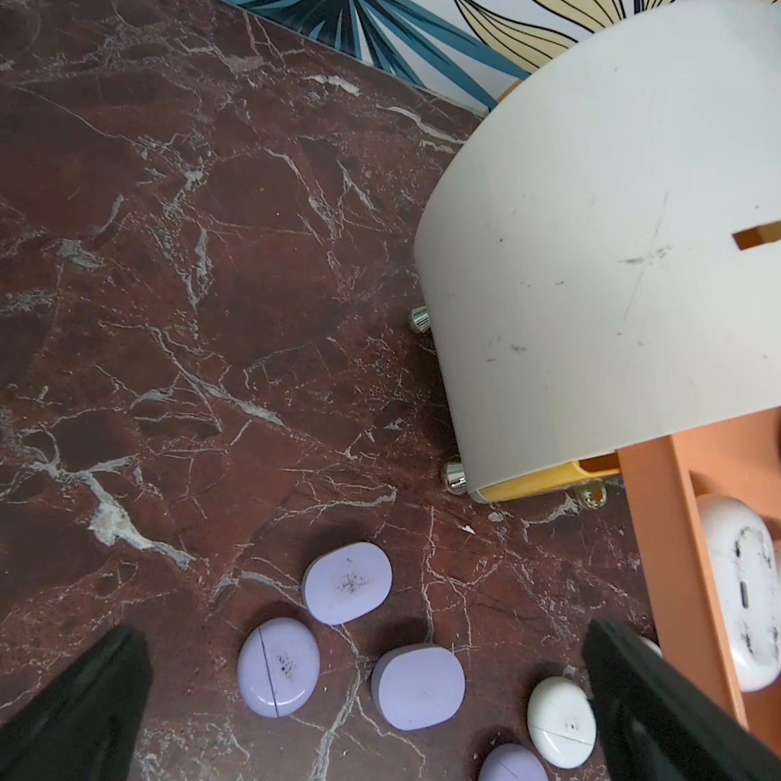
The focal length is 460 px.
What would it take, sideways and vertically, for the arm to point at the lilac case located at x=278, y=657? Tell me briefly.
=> 5.3 cm to the left and 17.6 cm down, then it's aligned.
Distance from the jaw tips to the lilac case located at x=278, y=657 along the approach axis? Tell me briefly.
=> Roughly 11.4 cm.
